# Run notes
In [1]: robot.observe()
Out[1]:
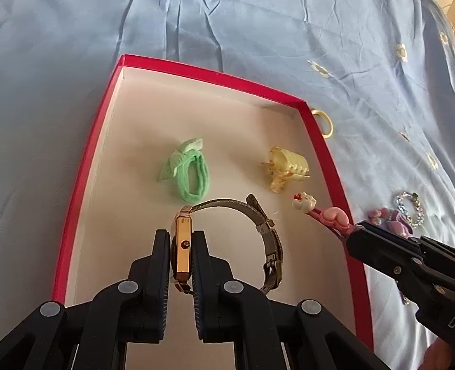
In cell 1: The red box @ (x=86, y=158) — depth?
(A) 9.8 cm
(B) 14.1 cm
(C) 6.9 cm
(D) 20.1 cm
B
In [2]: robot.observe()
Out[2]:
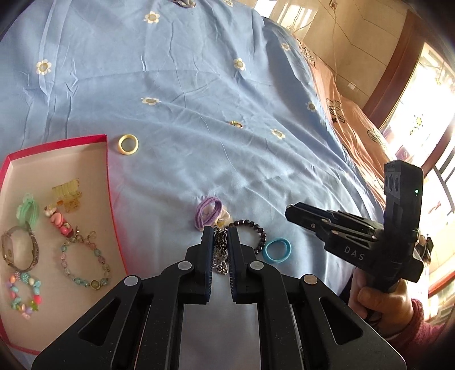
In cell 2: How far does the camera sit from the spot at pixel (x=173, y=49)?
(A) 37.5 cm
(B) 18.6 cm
A
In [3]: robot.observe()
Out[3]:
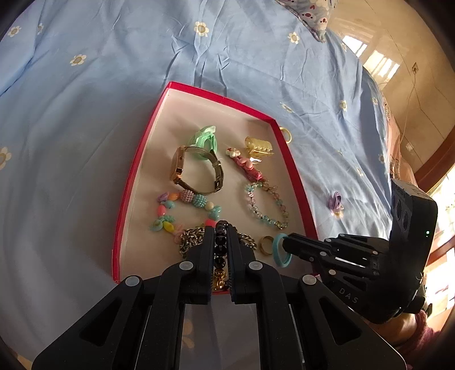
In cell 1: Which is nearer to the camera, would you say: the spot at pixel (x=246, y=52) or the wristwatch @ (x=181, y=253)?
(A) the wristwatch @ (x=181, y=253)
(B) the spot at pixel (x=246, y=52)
A
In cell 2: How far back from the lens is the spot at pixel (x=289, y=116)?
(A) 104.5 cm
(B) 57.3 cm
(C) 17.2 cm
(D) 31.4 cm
B
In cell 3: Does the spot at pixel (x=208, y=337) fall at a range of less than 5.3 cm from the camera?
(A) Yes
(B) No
B
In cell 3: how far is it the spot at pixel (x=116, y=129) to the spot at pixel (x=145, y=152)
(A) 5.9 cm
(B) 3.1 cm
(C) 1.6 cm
A
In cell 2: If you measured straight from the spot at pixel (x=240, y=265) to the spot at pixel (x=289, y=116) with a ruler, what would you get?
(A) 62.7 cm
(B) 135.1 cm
A
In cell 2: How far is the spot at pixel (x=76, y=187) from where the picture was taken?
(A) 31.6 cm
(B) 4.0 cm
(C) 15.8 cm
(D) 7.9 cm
C
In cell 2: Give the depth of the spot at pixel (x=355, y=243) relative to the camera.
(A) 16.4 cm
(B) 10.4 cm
B
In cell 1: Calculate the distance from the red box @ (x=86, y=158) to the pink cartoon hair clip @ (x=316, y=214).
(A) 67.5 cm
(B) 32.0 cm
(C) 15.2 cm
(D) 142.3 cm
C
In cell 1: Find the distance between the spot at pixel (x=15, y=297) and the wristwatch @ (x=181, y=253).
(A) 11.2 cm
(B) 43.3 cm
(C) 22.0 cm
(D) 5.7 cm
A
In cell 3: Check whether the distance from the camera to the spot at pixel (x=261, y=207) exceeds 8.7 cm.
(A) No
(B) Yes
B
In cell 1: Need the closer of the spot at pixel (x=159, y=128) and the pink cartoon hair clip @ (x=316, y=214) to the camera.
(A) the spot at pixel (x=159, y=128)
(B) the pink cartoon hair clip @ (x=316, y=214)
B
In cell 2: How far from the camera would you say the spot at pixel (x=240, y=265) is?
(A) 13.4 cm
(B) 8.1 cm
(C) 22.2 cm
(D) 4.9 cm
B
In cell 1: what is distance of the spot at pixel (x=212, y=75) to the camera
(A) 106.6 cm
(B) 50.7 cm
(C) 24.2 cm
C
